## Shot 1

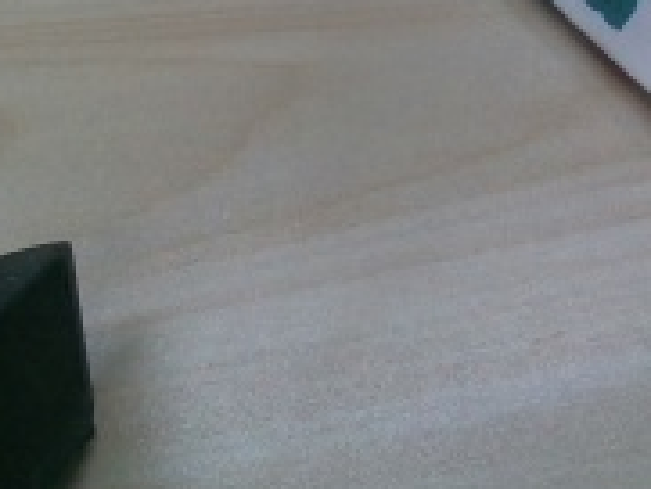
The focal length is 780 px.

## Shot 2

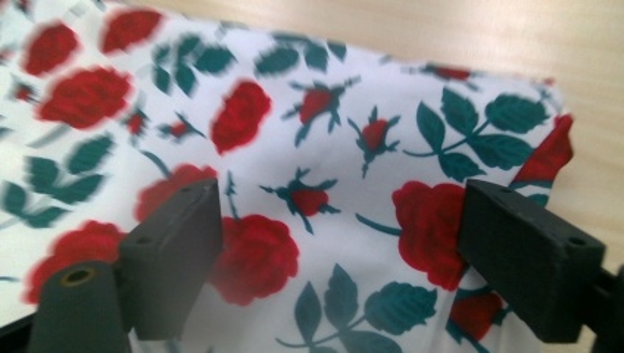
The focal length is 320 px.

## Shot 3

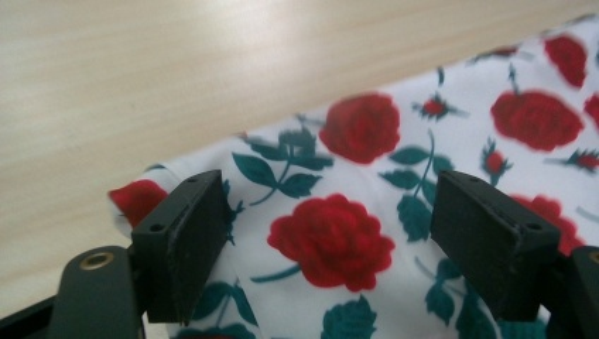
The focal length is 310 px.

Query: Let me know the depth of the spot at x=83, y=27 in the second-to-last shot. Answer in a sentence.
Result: The distance between the lens and the spot at x=83, y=27 in the second-to-last shot is 0.158 m.
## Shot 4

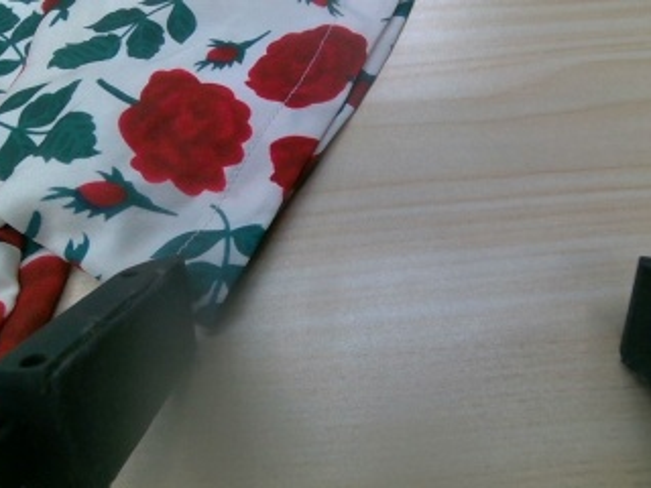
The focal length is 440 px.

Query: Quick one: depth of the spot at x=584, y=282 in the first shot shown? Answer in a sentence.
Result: The distance from the camera to the spot at x=584, y=282 in the first shot shown is 0.102 m.
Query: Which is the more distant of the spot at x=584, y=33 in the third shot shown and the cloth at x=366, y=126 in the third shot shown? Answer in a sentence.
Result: From the camera's viewpoint, the farther of the spot at x=584, y=33 in the third shot shown and the cloth at x=366, y=126 in the third shot shown is the spot at x=584, y=33 in the third shot shown.
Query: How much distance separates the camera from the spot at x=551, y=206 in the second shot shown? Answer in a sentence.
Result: The camera is separated from the spot at x=551, y=206 in the second shot shown by 0.104 m.
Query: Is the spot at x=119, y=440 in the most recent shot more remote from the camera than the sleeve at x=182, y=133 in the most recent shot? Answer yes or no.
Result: No
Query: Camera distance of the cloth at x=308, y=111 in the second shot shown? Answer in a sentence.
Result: The camera's distance to the cloth at x=308, y=111 in the second shot shown comes out to 0.117 m.
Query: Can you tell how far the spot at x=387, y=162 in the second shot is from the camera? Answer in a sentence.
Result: The spot at x=387, y=162 in the second shot appears at a camera distance of 0.102 m.
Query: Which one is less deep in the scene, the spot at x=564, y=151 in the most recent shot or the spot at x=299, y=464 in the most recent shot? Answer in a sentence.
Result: From the camera's viewpoint, the closer of the spot at x=564, y=151 in the most recent shot and the spot at x=299, y=464 in the most recent shot is the spot at x=299, y=464 in the most recent shot.
